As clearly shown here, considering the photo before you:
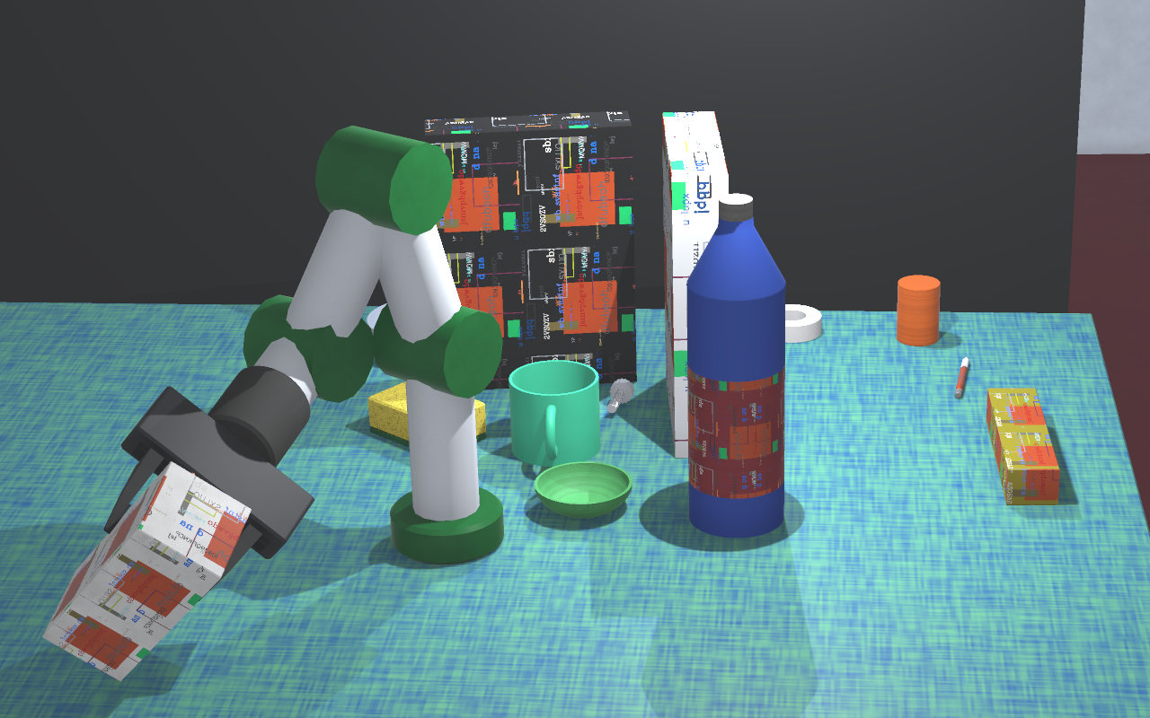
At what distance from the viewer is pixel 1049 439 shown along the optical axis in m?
2.282

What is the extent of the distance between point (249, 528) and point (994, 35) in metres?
1.326

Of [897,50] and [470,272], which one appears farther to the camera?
[897,50]

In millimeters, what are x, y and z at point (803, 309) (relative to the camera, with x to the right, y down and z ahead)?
(252, -55, 2656)

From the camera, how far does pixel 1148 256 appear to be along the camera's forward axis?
536.4cm

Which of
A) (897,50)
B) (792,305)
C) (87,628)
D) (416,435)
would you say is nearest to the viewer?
(87,628)

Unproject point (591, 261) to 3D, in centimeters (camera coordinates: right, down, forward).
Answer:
(1.7, -10.0, 247.4)

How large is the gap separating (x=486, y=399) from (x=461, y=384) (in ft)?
1.308

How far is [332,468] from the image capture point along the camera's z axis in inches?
92.72

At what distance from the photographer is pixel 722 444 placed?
2.159 meters

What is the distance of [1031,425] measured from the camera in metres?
2.312

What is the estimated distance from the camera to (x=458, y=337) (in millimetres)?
2083

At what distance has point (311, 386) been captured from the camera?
206.6 cm

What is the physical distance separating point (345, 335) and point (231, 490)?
19.1cm

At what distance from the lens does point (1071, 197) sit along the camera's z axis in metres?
2.973

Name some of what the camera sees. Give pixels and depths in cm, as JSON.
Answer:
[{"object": "box", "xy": [544, 235], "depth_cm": 246.0}, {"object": "bottle", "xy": [736, 380], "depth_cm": 213.2}]

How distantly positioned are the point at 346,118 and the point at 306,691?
1.211 meters
